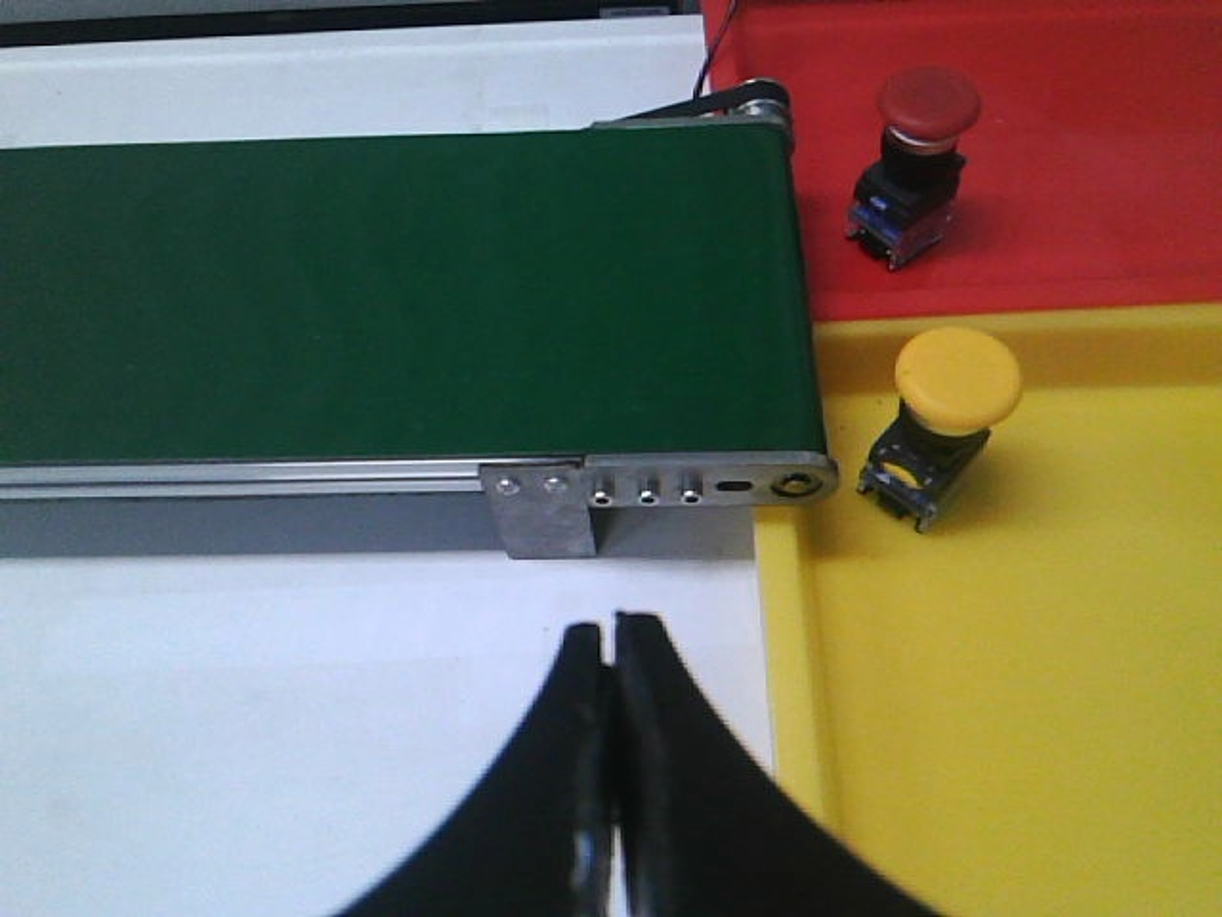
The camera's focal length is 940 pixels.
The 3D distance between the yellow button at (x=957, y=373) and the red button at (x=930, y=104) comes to 13 cm.
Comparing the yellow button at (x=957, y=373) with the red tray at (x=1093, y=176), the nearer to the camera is the yellow button.
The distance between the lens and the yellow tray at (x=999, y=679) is 32 cm.
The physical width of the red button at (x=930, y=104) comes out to 4 cm.
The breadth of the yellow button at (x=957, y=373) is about 4 cm.
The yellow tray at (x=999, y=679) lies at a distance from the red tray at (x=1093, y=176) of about 25 cm.
